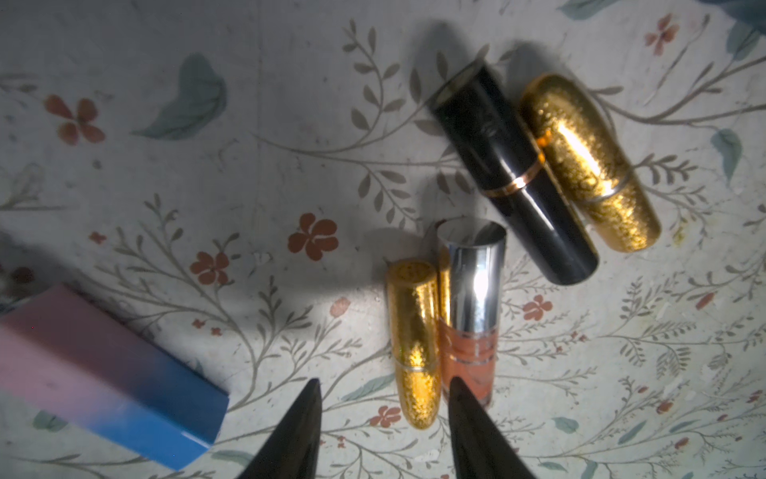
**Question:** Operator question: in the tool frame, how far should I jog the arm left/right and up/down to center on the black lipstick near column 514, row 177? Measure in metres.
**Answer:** right: 0.038 metres; up: 0.068 metres

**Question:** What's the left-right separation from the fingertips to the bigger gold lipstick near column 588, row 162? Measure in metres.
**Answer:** right: 0.062 metres

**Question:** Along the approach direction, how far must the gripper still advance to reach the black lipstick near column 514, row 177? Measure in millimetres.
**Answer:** 14 millimetres

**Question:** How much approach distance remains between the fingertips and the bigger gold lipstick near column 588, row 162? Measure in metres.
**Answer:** 0.020 metres

